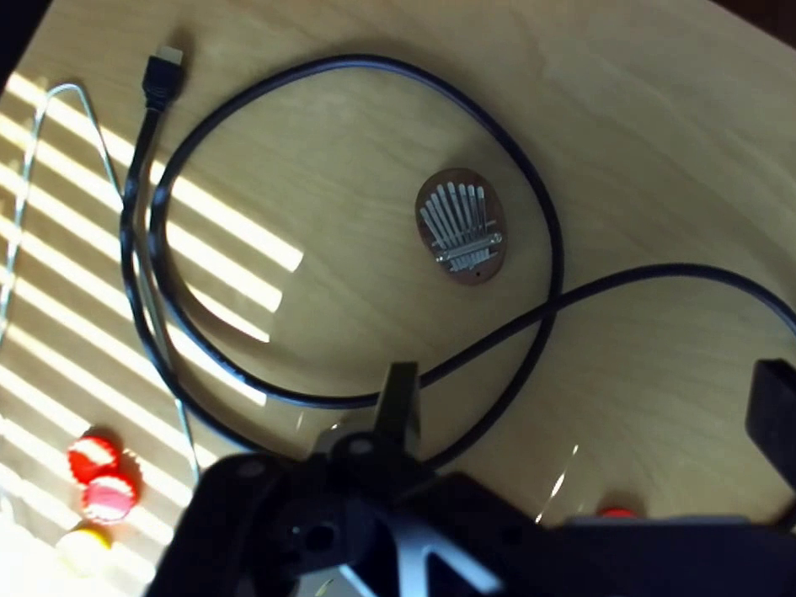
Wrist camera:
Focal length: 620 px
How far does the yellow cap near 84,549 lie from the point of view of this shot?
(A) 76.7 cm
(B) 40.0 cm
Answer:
(B) 40.0 cm
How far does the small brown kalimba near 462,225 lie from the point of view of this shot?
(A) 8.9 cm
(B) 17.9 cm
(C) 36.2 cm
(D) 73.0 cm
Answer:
(C) 36.2 cm
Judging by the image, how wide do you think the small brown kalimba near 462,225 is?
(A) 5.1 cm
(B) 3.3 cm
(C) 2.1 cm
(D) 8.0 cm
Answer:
(A) 5.1 cm
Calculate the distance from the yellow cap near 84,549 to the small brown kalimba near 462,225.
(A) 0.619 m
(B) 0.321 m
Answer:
(B) 0.321 m
